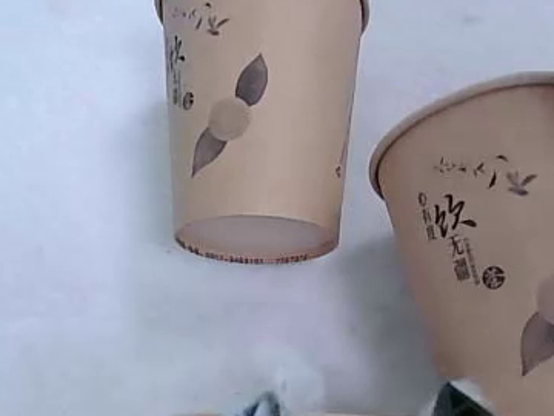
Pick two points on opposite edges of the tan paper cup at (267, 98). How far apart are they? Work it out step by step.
Physical size ~ 5.5 cm
Edges: (168, 98), (351, 98)
Apparent size = 351 - 168 = 183 px
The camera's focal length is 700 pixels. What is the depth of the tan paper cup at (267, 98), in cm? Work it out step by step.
Distance = focal length * physical size / apparent size = 700 * 5.5 / 183 = 21.0 cm
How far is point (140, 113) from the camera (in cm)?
27.7
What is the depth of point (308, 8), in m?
0.198
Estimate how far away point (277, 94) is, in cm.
19.6
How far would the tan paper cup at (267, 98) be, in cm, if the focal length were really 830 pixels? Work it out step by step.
Distance = focal length * physical size / apparent size = 830 * 5.5 / 183 = 24.9 cm
